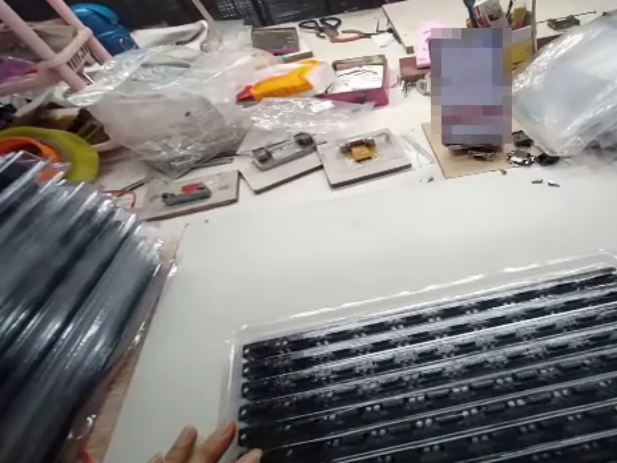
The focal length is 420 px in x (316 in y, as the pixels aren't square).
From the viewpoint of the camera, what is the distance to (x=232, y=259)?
0.460 metres

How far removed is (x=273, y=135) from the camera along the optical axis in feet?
2.030

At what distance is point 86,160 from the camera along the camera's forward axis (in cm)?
65.1

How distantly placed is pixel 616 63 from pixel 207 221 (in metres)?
0.540

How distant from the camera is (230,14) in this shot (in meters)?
2.490

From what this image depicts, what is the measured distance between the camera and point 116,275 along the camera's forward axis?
1.415 feet

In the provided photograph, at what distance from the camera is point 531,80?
48.6 cm

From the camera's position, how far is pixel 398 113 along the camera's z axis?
0.584 metres

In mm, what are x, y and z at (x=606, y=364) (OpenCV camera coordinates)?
(204, 123, 264)

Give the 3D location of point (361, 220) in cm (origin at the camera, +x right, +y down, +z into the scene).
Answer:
(5.9, -1.6, 44.6)

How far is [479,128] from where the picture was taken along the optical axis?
1.414 feet

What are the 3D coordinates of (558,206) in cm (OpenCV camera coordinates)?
(25.4, -3.3, 38.2)

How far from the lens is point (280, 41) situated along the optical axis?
0.885m
